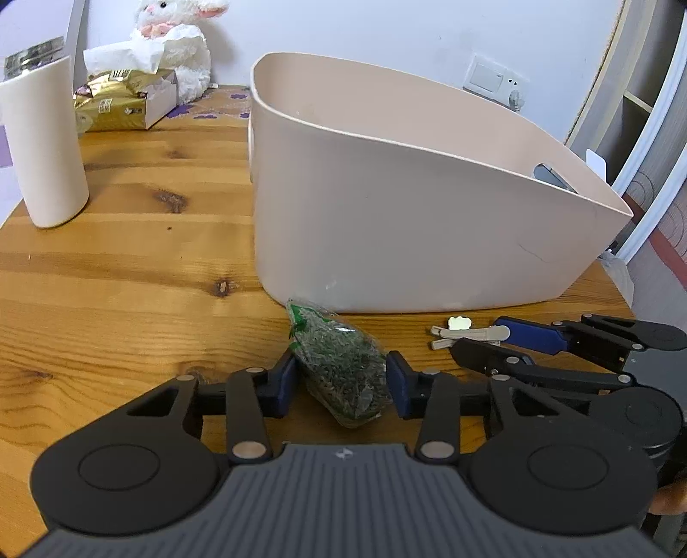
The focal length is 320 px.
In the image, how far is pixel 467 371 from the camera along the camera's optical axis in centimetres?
18.6

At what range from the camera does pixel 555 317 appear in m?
0.247

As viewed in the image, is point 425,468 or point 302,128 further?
point 302,128

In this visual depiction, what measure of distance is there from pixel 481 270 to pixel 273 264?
115mm

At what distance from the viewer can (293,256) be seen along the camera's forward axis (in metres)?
0.147

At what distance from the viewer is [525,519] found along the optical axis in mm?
36

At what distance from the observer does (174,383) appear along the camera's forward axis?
87mm

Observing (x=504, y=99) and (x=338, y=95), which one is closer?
(x=338, y=95)

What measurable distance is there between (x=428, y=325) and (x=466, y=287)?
0.121 ft

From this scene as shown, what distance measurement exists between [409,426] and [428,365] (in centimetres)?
4.2

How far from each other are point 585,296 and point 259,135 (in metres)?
0.358

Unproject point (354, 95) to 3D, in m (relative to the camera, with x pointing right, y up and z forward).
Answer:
(0.009, 0.169, 0.262)

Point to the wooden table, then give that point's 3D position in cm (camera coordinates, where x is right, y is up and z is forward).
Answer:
(129, 266), at (-14.5, 0.8, 18.1)

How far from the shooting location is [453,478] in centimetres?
5.0

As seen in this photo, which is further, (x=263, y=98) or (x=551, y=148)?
(x=551, y=148)

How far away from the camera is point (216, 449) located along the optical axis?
12.2cm

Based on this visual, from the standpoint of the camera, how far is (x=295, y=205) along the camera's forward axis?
12.5 centimetres

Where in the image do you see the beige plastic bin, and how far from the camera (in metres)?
(408,223), 0.133 metres

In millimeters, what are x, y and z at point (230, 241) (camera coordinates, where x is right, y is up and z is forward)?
(-82, 27, 219)
